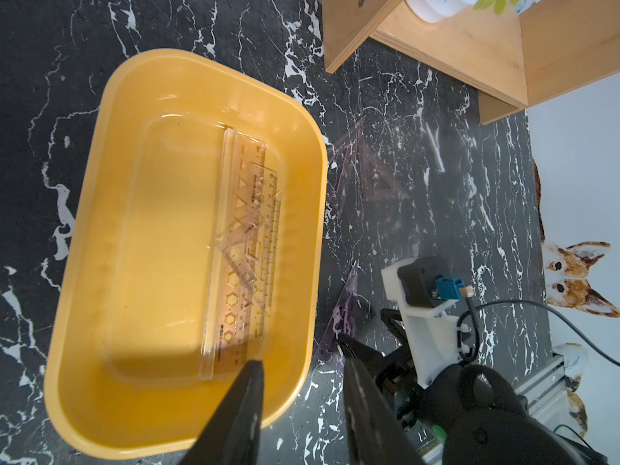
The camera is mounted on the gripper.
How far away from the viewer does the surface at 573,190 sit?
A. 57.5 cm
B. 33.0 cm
A

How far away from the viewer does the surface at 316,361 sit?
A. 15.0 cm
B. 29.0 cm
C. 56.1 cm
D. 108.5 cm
B

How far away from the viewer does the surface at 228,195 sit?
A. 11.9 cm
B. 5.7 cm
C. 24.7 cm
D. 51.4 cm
C

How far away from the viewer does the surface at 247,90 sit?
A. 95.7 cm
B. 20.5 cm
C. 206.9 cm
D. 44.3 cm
B

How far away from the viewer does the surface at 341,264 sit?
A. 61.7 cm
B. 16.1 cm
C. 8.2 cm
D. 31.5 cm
D

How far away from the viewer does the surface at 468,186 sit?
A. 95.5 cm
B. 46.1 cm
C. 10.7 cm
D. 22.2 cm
B

